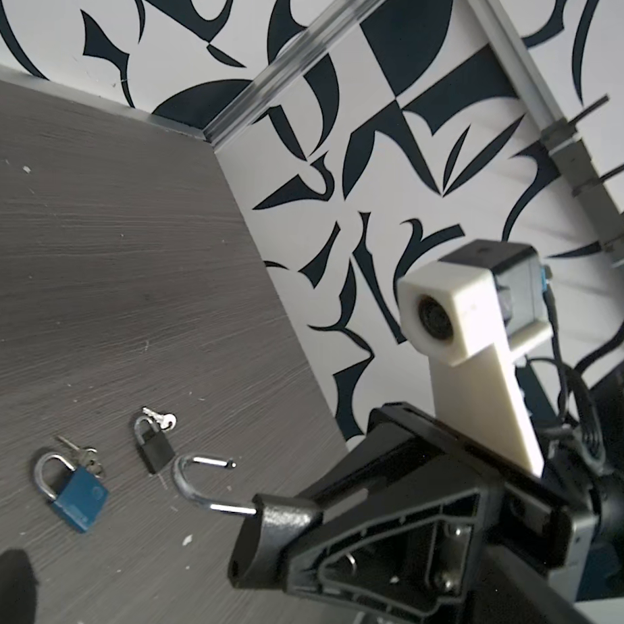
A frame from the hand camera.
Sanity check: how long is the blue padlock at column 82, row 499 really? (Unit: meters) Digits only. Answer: 0.06
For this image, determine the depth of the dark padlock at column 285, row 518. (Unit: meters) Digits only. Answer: 0.16
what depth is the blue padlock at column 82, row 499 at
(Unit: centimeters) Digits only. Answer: 36
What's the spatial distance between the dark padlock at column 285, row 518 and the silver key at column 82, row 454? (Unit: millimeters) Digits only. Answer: 280
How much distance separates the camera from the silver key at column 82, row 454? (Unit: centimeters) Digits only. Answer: 39
